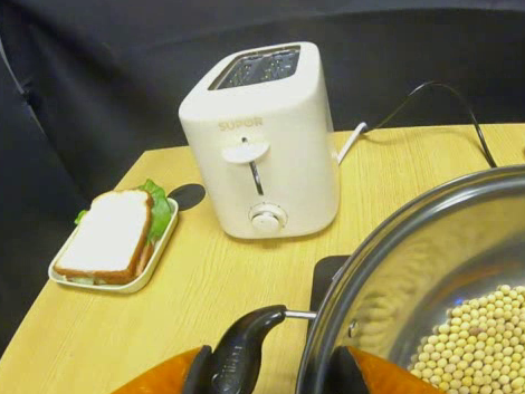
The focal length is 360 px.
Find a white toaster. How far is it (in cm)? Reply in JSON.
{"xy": [257, 123], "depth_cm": 25.9}
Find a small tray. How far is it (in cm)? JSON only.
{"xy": [158, 248], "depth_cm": 32.6}
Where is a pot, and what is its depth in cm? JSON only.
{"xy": [515, 226], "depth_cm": 18.7}
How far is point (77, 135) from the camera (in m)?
0.596
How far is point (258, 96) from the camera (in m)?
0.256
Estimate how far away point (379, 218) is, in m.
0.343
